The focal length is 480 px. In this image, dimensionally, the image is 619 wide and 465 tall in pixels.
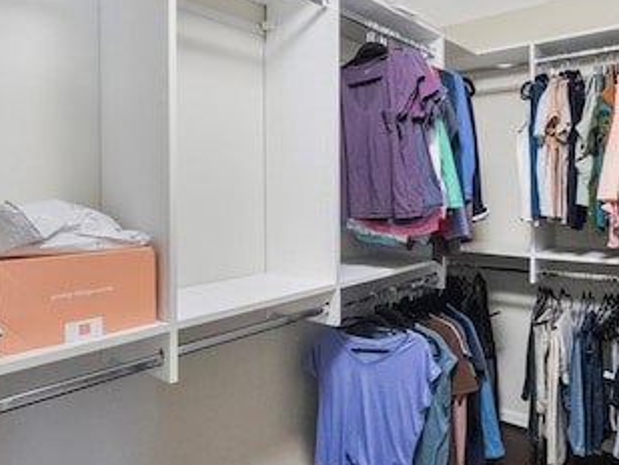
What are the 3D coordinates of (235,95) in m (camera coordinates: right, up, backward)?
(-0.27, 0.53, -1.80)

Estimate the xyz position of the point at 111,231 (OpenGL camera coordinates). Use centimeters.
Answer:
(-47, 1, -119)

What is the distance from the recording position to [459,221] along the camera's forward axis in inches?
82.7

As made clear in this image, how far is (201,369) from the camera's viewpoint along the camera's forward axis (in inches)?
70.2

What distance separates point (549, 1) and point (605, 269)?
63.2 inches

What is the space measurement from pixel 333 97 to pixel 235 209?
558mm

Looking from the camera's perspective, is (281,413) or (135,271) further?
(281,413)

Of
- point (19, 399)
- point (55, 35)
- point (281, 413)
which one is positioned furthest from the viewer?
point (281, 413)

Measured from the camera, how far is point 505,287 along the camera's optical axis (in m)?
2.98

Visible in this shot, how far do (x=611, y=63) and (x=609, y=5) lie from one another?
34 cm

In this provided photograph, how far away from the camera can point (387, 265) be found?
7.24 feet

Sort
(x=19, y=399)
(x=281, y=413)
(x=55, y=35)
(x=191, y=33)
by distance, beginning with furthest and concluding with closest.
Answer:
(x=281, y=413) > (x=191, y=33) > (x=55, y=35) > (x=19, y=399)

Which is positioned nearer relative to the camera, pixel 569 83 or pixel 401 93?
pixel 401 93

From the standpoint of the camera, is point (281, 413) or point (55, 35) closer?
point (55, 35)

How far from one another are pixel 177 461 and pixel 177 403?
0.20m

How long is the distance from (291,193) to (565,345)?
159 centimetres

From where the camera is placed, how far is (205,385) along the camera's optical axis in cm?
180

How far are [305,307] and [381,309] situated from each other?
0.48 metres

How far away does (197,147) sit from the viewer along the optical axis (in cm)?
171

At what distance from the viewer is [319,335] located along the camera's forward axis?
215 cm

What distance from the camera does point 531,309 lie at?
288 centimetres

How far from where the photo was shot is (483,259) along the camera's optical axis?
9.74 feet

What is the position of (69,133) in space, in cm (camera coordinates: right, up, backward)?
(-66, 28, -137)
